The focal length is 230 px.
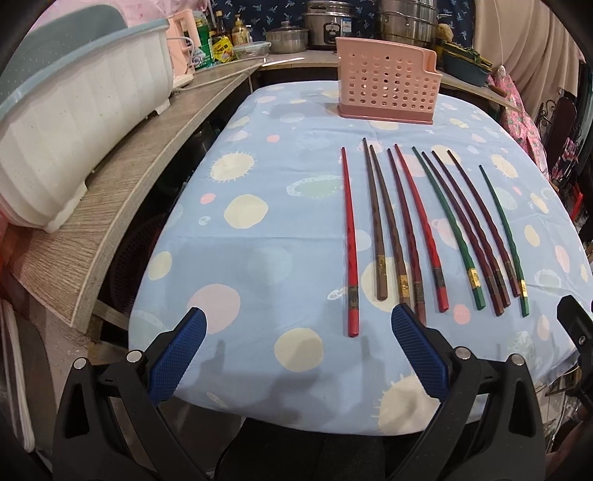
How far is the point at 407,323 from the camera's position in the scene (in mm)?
93

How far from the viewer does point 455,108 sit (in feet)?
1.310

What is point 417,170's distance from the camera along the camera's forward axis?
255mm

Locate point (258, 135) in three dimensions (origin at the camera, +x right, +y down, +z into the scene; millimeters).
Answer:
(-61, -164, 331)

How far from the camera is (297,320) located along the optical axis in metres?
0.166

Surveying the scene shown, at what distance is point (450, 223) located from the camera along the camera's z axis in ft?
0.670

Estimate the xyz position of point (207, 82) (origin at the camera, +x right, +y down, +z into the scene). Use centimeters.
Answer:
(-20.1, -35.2, 39.3)

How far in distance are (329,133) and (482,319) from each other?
1.030 ft

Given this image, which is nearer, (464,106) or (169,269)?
(169,269)

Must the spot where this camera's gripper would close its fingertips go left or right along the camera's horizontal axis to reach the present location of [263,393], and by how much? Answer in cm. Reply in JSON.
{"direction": "left", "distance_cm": 2.4}

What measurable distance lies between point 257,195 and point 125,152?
0.219 metres

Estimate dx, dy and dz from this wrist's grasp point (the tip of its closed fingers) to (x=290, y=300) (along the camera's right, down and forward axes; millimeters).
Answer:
(-5, 13, 46)

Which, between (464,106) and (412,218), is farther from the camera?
(464,106)

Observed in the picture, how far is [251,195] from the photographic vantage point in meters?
0.250

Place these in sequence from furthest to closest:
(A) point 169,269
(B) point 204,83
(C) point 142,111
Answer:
(B) point 204,83, (C) point 142,111, (A) point 169,269

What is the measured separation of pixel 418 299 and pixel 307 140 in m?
0.257

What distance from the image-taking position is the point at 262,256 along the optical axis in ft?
0.666

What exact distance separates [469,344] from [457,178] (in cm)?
21.5

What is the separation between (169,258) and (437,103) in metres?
0.631

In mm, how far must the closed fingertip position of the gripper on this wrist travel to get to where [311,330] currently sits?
46

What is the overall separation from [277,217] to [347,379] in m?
0.162

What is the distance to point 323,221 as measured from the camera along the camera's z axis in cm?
22.1

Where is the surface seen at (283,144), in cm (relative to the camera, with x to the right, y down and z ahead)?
(-2.0, -13.8, 30.8)

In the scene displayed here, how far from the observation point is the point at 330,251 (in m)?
0.201

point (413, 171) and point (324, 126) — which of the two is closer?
point (413, 171)

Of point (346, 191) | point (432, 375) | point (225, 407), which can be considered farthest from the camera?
point (346, 191)

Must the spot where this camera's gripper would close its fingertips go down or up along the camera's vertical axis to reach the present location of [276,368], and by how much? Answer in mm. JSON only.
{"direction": "down", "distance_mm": 58}
